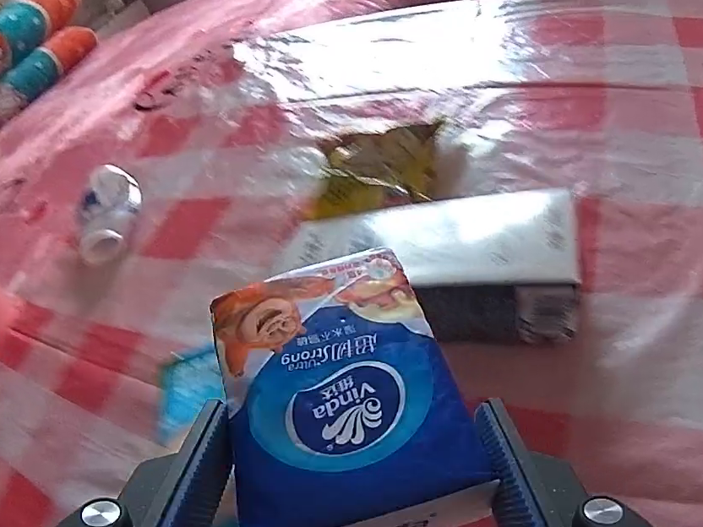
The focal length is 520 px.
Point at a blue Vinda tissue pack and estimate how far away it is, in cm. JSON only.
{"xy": [348, 398], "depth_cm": 10.9}
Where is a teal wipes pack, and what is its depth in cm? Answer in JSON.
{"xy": [188, 389], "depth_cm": 20.6}
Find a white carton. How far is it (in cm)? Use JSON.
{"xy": [475, 254], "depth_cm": 19.1}
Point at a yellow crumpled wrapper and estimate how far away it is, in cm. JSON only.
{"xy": [382, 161], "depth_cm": 26.6}
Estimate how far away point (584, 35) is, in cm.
33.1
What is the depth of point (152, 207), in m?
0.38
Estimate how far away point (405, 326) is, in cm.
12.2
